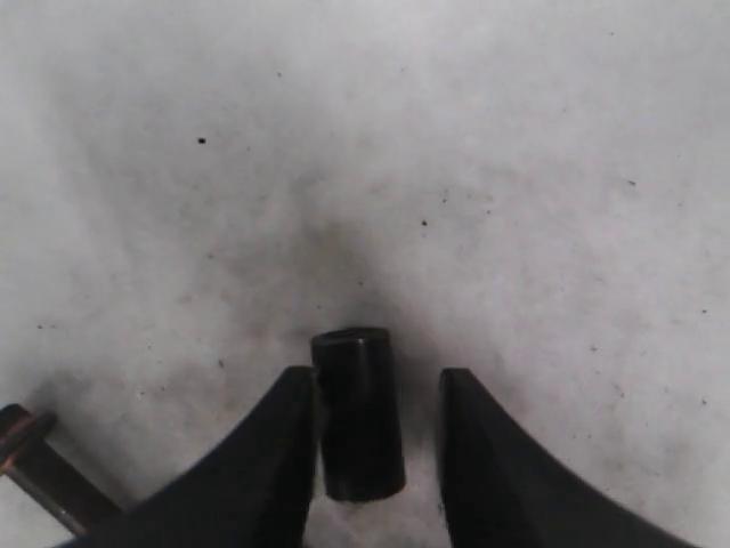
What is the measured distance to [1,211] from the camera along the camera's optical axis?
13.8 cm

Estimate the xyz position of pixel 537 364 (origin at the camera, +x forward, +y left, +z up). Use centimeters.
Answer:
(12.8, -3.9, -2.6)

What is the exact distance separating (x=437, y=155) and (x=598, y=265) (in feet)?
0.144

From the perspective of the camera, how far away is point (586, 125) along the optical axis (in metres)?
0.128

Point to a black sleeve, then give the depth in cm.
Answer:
[359, 412], 11.5 cm

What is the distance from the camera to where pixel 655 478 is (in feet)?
0.415

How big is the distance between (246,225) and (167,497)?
73 mm

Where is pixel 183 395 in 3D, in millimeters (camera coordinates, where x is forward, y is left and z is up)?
(135, 44, -35)

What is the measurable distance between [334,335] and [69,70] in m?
0.090

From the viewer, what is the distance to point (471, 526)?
8.8 centimetres

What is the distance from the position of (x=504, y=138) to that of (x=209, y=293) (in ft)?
0.256

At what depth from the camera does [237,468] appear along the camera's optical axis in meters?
0.078

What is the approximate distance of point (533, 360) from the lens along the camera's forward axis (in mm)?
129

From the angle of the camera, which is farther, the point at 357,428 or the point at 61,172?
the point at 61,172

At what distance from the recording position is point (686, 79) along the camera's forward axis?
0.127 metres

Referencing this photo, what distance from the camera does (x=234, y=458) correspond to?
0.080 m

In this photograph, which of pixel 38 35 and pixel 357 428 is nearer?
pixel 357 428
